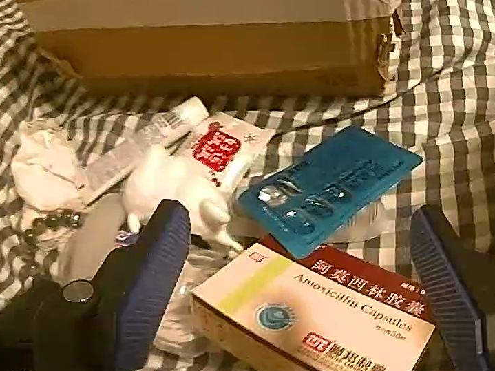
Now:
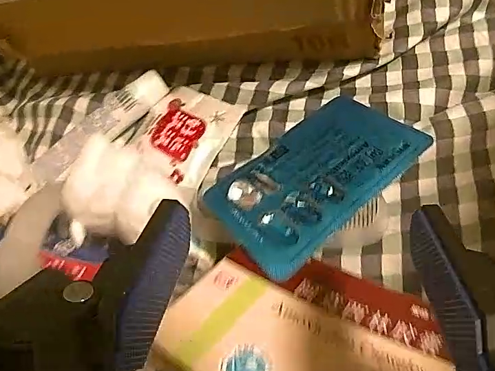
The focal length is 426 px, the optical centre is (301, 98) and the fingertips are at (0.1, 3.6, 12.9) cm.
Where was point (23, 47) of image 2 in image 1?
[81, 68]
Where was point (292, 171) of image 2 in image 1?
[311, 180]
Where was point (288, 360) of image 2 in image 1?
[306, 313]
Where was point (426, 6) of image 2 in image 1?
[424, 55]
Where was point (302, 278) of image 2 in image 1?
[317, 258]
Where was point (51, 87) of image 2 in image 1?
[100, 105]
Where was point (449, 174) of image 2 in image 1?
[436, 188]
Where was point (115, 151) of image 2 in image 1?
[168, 160]
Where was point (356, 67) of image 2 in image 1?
[365, 103]
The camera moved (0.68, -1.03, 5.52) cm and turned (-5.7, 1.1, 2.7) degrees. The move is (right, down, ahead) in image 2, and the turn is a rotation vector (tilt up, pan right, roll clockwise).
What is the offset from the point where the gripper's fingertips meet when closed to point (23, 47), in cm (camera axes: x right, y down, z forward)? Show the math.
In image 1: (81, 68)
Lens distortion: too large to triangulate
Depth by eye: about 23.8 cm
Right of the camera: about -18.5 cm
Down from the camera: about -3.4 cm
Offset = (right, down, depth) - fingertips = (-18.5, -3.4, 23.8) - (0.1, 3.6, 12.9) = (-18.6, -7.0, 10.9) cm
Is that point where the fingertips would close? no
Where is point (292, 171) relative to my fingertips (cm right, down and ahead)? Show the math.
In image 1: (311, 180)
Lens distortion: small
Corrected for the turn = (311, 180) rotated by (5.7, -1.1, -2.7) degrees = (306, 136)
Disparity in y = 136 - 171 = -35 px
Pixels from centre = 136 - 98 = 38 px
Depth = (focal length * move down - pixels from centre * move ahead) / disparity = (426 * (-1.03) - 38 * 5.52) / (-35) = (-438.78 - 209.76) / (-35) = -648.54 / (-35) = 18.5 cm
Right of the camera = (x - centre x) * depth / focal length = (292 - 301) * 18.5 / 426 = -0.4 cm
Down from the camera = (y - centre y) * depth / focal length = (171 - 98) * 18.5 / 426 = 3.2 cm
Offset = (right, down, depth) - fingertips = (-0.4, 3.2, 18.5) - (0.1, 3.6, 12.9) = (-0.5, -0.4, 5.6) cm
Is that point where the fingertips would close? no
